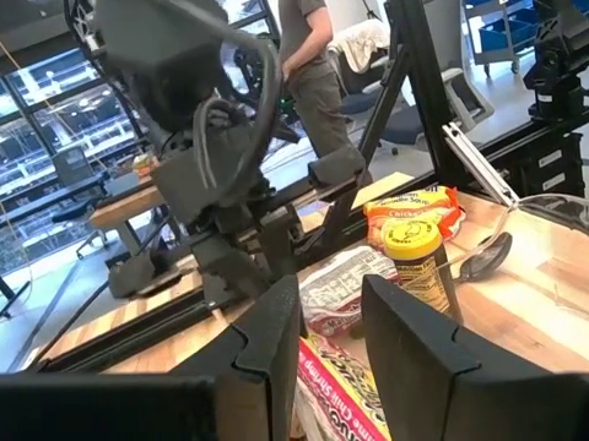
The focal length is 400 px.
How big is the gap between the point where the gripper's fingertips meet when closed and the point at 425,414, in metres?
0.045

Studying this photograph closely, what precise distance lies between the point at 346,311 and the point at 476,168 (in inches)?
12.28

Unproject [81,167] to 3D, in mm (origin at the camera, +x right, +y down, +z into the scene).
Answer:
(-2235, -560, 4184)

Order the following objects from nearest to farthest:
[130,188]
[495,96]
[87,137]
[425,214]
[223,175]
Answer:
1. [223,175]
2. [425,214]
3. [130,188]
4. [495,96]
5. [87,137]

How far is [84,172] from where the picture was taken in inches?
165.19

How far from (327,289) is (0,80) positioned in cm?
469.0

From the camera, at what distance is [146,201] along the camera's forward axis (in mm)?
1739

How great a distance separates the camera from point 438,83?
1.867 ft

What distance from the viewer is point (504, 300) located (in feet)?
1.257

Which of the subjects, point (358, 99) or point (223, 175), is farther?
point (358, 99)

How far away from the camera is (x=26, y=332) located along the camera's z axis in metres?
3.154

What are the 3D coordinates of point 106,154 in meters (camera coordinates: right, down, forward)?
(-2.001, -0.698, 4.238)

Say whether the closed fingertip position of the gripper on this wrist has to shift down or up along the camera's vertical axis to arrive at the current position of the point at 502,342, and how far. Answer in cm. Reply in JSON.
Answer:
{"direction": "down", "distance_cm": 8.7}

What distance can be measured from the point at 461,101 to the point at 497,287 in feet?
6.728

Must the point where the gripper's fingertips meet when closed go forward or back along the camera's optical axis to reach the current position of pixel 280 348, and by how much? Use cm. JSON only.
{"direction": "back", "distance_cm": 4.3}

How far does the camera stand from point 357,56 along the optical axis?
3551 millimetres

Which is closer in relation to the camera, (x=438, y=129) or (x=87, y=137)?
(x=438, y=129)

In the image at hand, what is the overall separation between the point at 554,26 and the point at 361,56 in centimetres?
315.7

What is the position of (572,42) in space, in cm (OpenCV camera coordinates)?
(41.4, -26.6, 58.2)

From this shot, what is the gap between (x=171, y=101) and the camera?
9.09 inches

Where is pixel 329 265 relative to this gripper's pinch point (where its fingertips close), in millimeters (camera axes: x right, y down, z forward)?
(30, 33, 358)

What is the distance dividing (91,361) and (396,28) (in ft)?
2.074

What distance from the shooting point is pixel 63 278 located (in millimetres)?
4072

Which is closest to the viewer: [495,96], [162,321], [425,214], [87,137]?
[425,214]

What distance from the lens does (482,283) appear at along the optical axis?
0.418 meters

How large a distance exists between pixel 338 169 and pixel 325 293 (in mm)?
206
